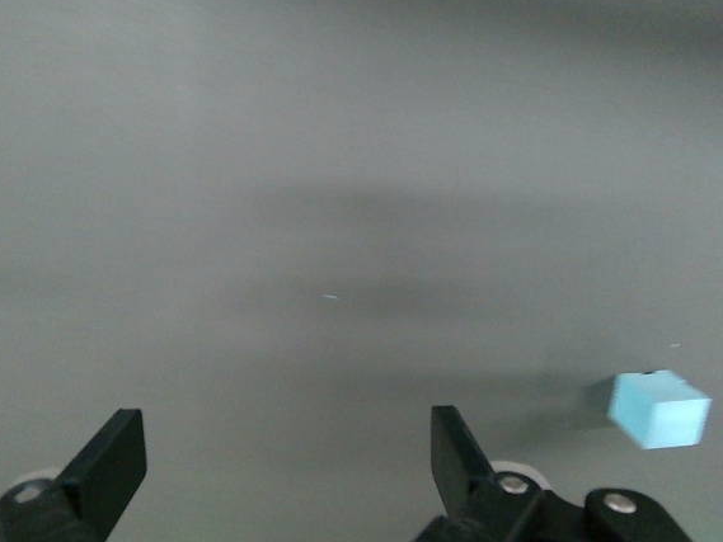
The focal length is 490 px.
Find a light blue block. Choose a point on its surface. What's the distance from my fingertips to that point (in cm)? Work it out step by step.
Where the fingertips would meet: pixel (289, 439), depth ≈ 16.4 cm
Light blue block: pixel (656, 406), depth ≈ 51.7 cm
Ahead = object depth - fingertip depth = 51.7 - 16.4 = 35.3 cm
Right of the fingertips ≈ 36.7 cm
Down from the fingertips ≈ 10.1 cm
Straight-line distance = √(ahead² + right² + down²) = √(35.3² + 36.7² + 10.1²) = 51.9 cm
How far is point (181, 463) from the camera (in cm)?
53.5
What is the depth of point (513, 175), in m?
0.48
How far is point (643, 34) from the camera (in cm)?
45.1
